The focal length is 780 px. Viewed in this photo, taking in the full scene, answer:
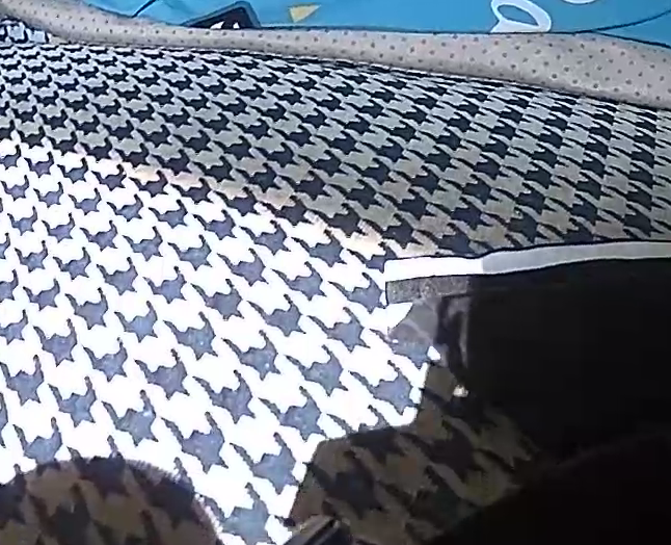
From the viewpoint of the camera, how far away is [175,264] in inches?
12.13

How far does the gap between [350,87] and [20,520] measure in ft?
1.040

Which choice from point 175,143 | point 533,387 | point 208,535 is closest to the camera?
point 208,535

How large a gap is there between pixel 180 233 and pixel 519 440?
0.171 metres

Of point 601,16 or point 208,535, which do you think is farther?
point 601,16

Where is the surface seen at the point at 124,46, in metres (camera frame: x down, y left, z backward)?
(-0.162, 0.157, -0.530)

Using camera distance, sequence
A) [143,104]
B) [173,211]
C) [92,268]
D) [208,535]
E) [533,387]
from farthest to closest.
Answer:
1. [143,104]
2. [173,211]
3. [92,268]
4. [533,387]
5. [208,535]

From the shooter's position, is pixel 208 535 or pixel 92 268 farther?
pixel 92 268

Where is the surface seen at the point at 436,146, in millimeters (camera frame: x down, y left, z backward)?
(-63, -49, -383)

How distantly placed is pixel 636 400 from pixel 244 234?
180mm

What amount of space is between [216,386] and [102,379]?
41 mm

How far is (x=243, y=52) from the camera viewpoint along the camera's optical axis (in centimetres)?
50.3

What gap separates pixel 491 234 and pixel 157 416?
0.158 meters

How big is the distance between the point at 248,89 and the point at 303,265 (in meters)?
0.182

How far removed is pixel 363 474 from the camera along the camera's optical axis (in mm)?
219

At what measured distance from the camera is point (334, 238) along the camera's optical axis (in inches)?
12.58

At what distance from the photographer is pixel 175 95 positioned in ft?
1.455

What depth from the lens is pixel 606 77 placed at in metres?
0.442

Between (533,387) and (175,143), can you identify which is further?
(175,143)

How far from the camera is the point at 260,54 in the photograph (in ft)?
1.645

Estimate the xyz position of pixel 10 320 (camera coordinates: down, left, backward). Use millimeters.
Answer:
(15, 126, -279)

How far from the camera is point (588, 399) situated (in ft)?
0.698

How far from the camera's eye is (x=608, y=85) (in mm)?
441
